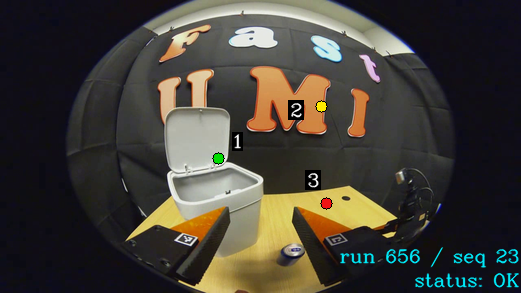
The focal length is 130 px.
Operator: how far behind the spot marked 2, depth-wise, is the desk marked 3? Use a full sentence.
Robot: The difference in camera distance, the desk marked 3 minus the spot marked 2, is 90 mm.
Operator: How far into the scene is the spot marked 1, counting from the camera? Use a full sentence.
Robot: The camera sees the spot marked 1 at a depth of 417 mm.
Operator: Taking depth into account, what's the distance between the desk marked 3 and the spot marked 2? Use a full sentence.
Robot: The distance separating the desk marked 3 and the spot marked 2 is roughly 583 mm.
